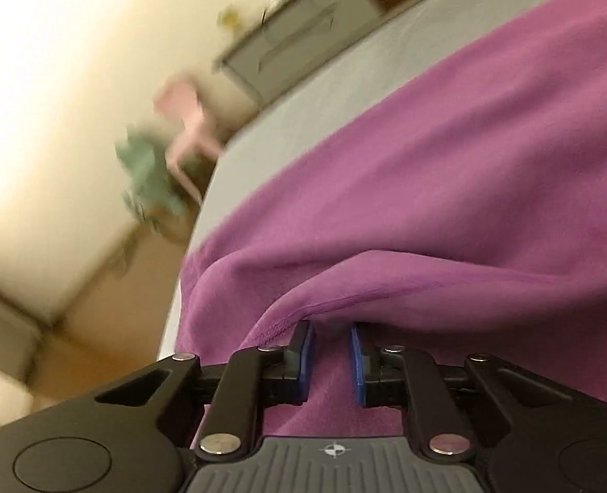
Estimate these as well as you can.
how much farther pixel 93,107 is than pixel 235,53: 1.9 ft.
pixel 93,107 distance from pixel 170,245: 3.7 ft.
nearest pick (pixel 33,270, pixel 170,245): Pixel 170,245.
